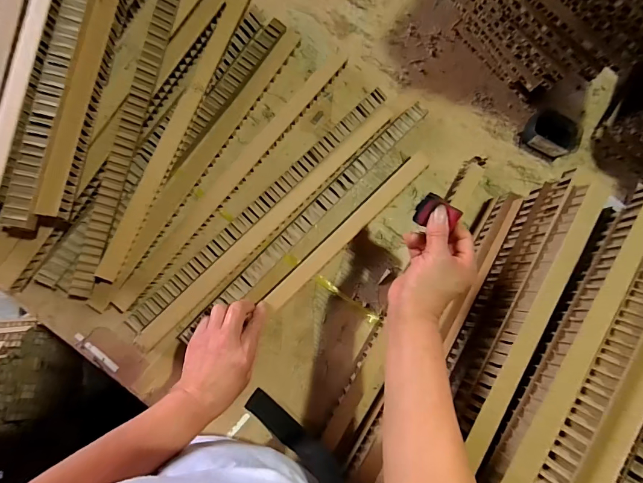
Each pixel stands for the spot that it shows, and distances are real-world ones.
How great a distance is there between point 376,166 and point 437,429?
0.38 metres

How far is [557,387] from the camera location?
1.189 feet

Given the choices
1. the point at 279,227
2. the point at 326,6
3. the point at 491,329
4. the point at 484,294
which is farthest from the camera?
the point at 326,6

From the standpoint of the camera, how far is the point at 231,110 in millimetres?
547

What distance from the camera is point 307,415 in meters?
0.52

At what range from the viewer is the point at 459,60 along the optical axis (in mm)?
608

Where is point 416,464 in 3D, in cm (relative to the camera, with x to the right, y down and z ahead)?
(8.3, 19.5, 32.0)

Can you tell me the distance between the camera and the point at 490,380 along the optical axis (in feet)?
1.26

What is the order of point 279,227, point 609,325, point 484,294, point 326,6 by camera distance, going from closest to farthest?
point 609,325 → point 484,294 → point 279,227 → point 326,6

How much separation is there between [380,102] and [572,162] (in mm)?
344

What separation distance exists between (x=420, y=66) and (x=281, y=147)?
270mm

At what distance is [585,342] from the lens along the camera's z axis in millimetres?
364

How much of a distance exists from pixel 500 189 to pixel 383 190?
7.72 inches

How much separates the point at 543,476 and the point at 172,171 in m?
0.56

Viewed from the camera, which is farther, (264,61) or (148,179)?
(264,61)

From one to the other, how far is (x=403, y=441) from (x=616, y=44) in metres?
0.55

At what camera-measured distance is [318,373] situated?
0.53 meters

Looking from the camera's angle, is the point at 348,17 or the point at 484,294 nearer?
the point at 484,294

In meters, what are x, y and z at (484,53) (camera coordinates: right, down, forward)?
(0.267, -0.308, 0.601)

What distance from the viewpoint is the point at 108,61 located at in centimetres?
48.5

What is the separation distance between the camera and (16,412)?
0.78 m

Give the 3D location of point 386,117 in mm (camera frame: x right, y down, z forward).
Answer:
(101, -192, 568)
